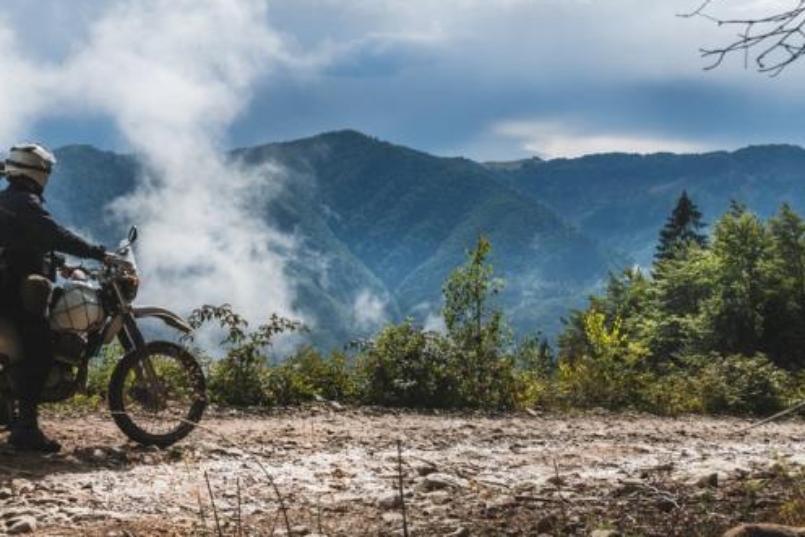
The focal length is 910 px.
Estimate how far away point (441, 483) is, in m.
6.957
